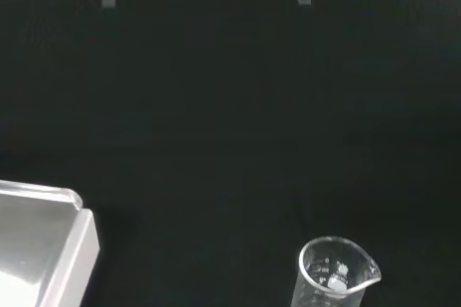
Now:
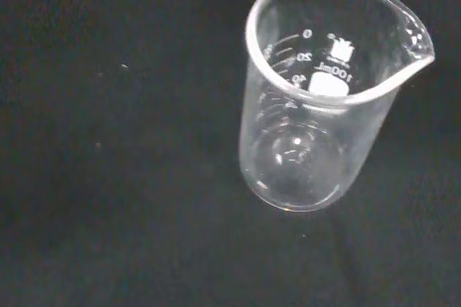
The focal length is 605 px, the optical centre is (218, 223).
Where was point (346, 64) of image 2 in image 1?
[345, 275]
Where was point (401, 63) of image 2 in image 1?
[367, 278]
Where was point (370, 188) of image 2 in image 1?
out of view
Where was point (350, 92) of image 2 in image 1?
[347, 288]
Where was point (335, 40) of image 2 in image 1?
[340, 264]
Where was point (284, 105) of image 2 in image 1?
[314, 292]
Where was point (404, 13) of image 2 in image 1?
[368, 258]
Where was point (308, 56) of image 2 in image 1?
[327, 270]
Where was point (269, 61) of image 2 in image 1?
[308, 271]
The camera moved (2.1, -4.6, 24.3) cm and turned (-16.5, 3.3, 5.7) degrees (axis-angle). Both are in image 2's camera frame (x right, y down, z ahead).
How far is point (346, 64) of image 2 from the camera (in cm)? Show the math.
Match in image 1: (345, 275)
Lens distortion: small
Corrected for the turn = (345, 275) rotated by (16.5, -3.3, -5.7) degrees = (307, 88)
Shift in x = 307 - 346 = -39 px
Pixels from centre = 307 - 218 = 89 px
Depth = (focal length × move right - pixels from centre × move ahead) / shift = (605 × 2.1 - 89 × 24.3) / (-39) = (1270.5 - 2162.7) / (-39) = -892.2 / (-39) = 22.9 cm
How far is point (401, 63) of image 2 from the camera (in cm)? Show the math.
Match in image 1: (367, 278)
Lens distortion: small
Corrected for the turn = (367, 278) rotated by (16.5, -3.3, -5.7) degrees = (329, 89)
Shift in x = 329 - 401 = -72 px
Pixels from centre = 329 - 218 = 111 px
Depth = (focal length × move right - pixels from centre × move ahead) / shift = (605 × 2.1 - 111 × 24.3) / (-72) = (1270.5 - 2697.3) / (-72) = -1426.8 / (-72) = 19.8 cm
